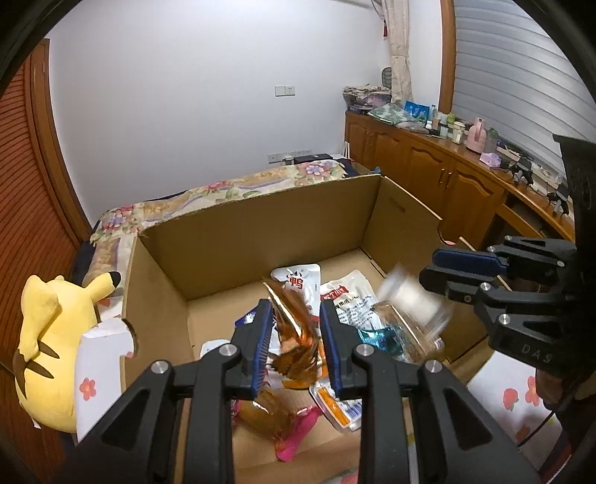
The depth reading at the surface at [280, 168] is 4.1ft.
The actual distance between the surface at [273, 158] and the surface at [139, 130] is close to 3.9ft.
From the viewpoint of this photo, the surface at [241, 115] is 5.1ft away.
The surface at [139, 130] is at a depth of 4.2ft.
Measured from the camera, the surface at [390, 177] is 5.3ft away.
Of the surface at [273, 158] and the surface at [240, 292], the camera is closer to the surface at [240, 292].
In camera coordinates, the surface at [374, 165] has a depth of 5.8ft.
